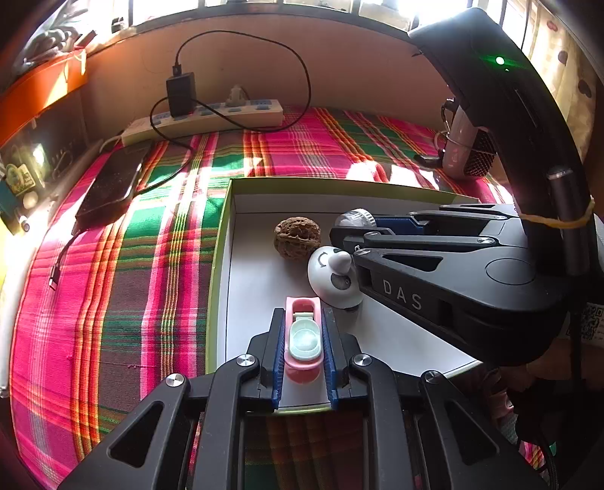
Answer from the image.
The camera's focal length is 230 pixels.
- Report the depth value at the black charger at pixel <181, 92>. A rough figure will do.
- I'd estimate 24 cm.
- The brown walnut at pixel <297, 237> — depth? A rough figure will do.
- That's 14 cm.
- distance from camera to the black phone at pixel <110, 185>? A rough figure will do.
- It's roughly 18 cm from the lens.
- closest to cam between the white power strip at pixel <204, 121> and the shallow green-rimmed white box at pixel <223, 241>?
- The shallow green-rimmed white box is closer.
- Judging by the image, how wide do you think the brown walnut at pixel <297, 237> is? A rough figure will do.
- Something like 3 cm.
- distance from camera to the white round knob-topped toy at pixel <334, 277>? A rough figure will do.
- I'd say 13 cm.
